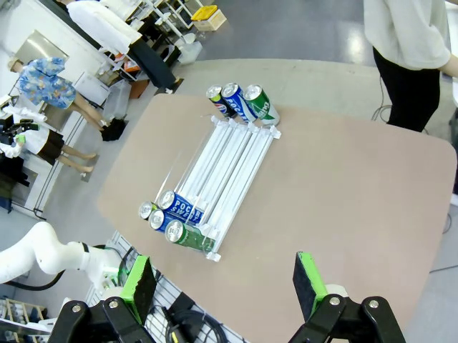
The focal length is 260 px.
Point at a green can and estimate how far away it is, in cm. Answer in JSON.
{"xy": [255, 96], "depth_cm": 61.8}
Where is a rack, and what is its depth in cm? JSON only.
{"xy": [215, 182], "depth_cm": 73.5}
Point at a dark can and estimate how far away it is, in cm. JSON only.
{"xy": [213, 93], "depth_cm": 73.2}
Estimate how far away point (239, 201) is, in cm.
66.9
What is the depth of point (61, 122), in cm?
338.1
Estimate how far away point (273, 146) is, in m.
0.69
